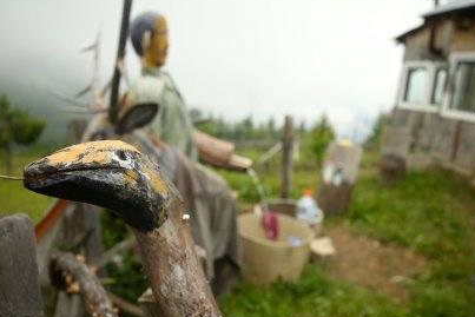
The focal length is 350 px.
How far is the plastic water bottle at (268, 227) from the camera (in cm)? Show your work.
Edge pixels: (268, 211), (270, 240)
Real span ≈ 35.2 cm
Span in the image = √((270 − 268)² + (240 − 211)²) = 29 px
Distance from the camera = focal length × real span / span in the image = 350 × 35.2 / 29 = 424.8 cm
